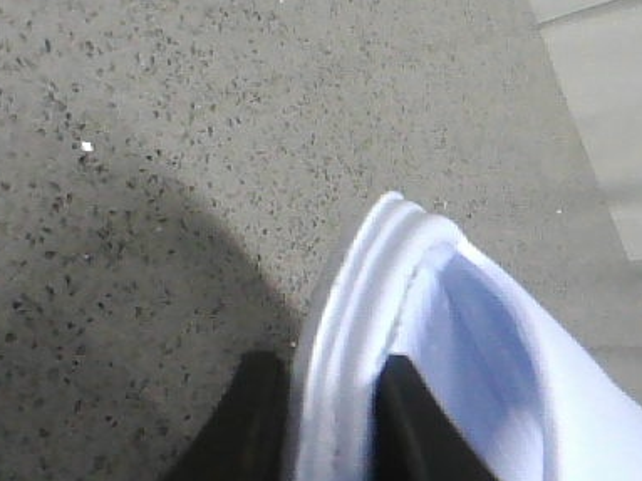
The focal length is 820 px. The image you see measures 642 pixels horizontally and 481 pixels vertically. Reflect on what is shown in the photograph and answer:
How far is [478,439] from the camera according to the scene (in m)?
0.159

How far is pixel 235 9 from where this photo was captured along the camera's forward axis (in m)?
0.269

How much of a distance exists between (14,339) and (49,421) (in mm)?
21

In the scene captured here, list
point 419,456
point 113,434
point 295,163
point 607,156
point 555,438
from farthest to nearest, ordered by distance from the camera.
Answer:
1. point 607,156
2. point 295,163
3. point 113,434
4. point 555,438
5. point 419,456

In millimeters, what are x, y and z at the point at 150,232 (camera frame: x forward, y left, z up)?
(225, 46, 2)

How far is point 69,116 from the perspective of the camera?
0.669 ft

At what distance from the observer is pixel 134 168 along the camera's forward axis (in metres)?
0.222

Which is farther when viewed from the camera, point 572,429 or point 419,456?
point 572,429

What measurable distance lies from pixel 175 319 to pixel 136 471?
4.0 cm

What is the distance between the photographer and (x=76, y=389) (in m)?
0.198

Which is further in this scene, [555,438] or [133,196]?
[133,196]

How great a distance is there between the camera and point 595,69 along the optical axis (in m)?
0.591

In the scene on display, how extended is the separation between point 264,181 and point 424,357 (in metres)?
0.132

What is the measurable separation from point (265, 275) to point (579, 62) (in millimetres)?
406

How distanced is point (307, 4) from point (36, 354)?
0.177 meters

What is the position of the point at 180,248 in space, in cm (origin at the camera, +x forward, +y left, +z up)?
(23.4, 4.0, -0.2)

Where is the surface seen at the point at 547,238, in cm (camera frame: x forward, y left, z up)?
(53.8, -14.7, 0.1)

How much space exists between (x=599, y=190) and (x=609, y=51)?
0.454 feet

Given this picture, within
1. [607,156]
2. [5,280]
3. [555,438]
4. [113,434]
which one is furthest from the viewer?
[607,156]

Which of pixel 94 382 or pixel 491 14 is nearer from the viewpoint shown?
pixel 94 382

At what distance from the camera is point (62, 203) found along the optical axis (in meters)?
0.200

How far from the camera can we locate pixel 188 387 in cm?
23.1

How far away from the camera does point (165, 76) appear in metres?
0.236
